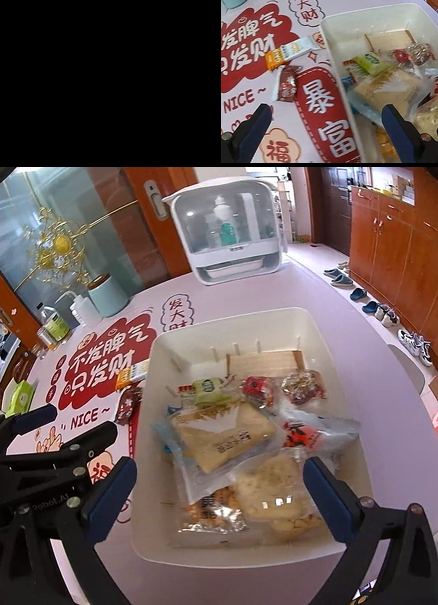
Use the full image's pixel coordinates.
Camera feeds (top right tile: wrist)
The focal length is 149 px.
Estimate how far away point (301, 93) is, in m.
0.295
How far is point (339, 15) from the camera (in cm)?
27.2
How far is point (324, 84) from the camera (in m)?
0.301
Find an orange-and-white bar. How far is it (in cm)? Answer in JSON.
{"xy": [290, 52], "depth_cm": 32.0}
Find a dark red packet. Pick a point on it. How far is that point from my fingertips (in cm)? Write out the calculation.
Where the fingertips would meet: pixel (324, 104), depth ≈ 13.1 cm
Dark red packet: pixel (286, 86), depth ≈ 29.0 cm
Ahead = object depth − fingertip depth = 29.0 − 13.1 = 15.9 cm
Right of the fingertips ≈ -7.7 cm
Down from the fingertips ≈ 0.8 cm
Distance = √(ahead² + right² + down²) = √(15.9² + (-7.7)² + 0.8²) = 17.7 cm
